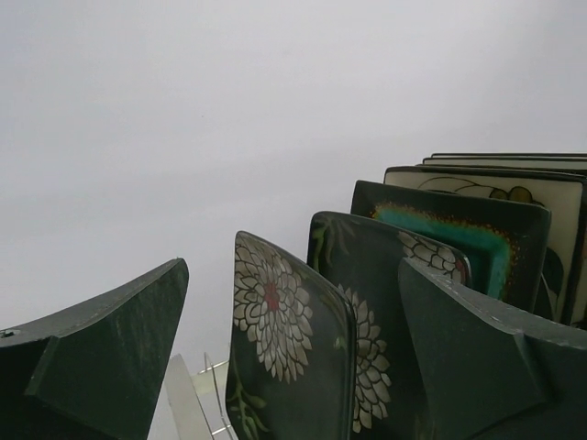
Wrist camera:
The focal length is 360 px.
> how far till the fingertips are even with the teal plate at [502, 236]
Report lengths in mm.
80 mm in the pointing direction.
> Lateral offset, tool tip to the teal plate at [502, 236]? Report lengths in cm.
About 15.4 cm right, I think.
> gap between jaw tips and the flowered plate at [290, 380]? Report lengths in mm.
Estimated at 151 mm.
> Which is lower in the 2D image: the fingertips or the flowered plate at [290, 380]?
In the 2D image, the flowered plate at [290, 380] appears lower than the fingertips.
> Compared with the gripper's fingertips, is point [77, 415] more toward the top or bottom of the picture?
Point [77, 415] is closer to the bottom edge than the gripper's fingertips.
